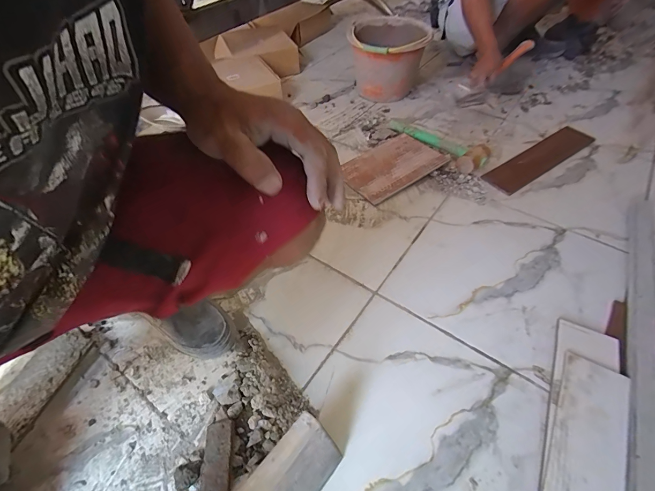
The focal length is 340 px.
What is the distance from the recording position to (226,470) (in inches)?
19.06

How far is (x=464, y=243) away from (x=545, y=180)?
1.221 feet

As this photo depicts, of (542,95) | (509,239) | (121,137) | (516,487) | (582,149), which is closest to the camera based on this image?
(121,137)

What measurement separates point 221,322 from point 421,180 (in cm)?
64.9

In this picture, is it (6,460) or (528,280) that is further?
(528,280)

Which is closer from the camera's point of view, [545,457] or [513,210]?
[545,457]

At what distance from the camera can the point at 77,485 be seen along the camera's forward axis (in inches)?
19.50

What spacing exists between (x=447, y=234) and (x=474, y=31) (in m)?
0.762

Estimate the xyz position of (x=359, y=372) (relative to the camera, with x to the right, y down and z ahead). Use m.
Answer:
(0.056, 0.222, 0.593)

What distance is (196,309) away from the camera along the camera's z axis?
646mm

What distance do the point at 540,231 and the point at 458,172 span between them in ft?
0.878

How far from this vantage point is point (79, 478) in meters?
0.501

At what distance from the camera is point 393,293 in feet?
2.292

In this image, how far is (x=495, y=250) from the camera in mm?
750

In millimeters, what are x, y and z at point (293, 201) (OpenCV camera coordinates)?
(-28, -37, 284)

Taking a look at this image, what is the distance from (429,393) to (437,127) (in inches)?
33.80

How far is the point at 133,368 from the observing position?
1.994 ft

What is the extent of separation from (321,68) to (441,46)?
1.864 ft

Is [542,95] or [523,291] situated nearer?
[523,291]

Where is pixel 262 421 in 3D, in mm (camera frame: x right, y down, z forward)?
(-100, 270, 518)

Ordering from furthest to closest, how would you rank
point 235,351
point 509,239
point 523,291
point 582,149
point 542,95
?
point 542,95, point 582,149, point 509,239, point 523,291, point 235,351

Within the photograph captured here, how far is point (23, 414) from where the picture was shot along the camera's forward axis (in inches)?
21.26

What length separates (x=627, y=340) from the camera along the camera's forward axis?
1.960ft
